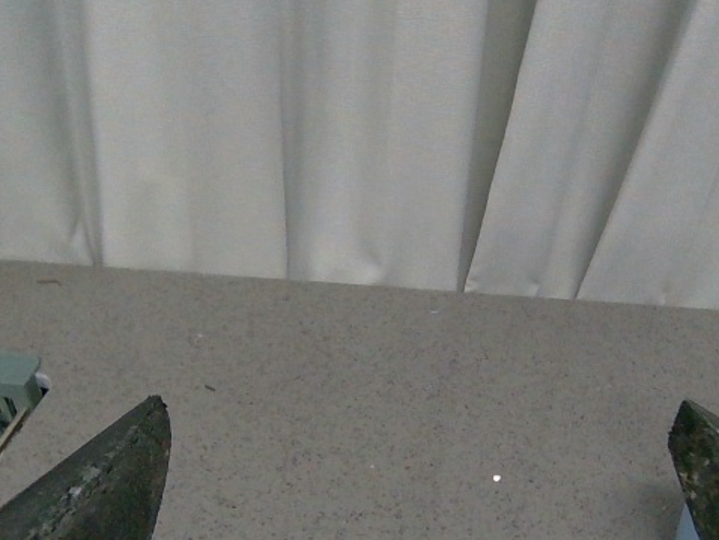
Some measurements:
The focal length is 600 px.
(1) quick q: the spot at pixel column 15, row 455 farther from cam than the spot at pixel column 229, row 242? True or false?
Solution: false
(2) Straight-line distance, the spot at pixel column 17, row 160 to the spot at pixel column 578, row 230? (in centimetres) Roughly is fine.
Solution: around 58 centimetres
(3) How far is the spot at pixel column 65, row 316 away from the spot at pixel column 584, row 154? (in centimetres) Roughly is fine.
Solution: around 53 centimetres
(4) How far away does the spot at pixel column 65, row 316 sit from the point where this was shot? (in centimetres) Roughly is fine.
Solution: around 59 centimetres
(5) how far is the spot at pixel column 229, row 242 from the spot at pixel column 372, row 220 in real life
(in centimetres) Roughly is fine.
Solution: around 16 centimetres
